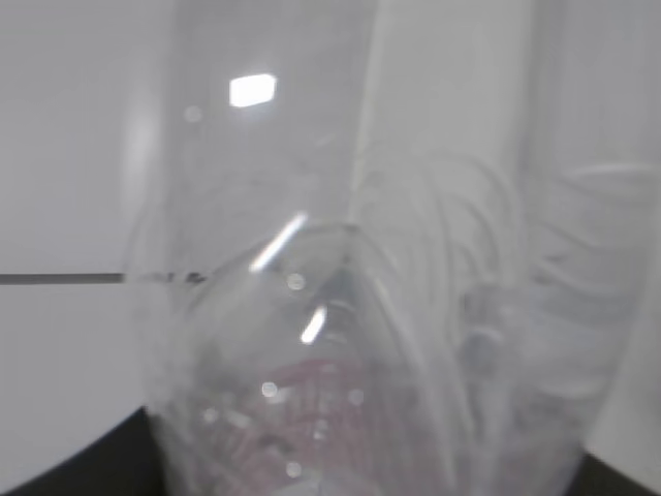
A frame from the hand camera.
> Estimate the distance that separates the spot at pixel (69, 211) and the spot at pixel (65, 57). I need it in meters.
The estimated distance from the spot at pixel (65, 57) to the spot at pixel (69, 211) is 0.110 meters.
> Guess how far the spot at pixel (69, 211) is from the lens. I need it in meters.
From the viewpoint of this photo, the spot at pixel (69, 211) is 0.380 meters away.
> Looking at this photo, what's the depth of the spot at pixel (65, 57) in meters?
The spot at pixel (65, 57) is at a depth of 0.367 meters.
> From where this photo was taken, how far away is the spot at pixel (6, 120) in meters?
Relative to the camera, the spot at pixel (6, 120) sits at a depth of 0.368 meters.
